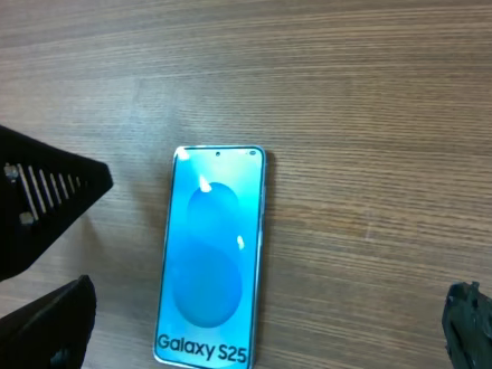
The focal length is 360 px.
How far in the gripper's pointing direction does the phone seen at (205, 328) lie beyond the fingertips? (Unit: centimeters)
about 9.6 centimeters

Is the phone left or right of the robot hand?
left

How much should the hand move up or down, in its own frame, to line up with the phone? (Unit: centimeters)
down: 11.9 centimeters

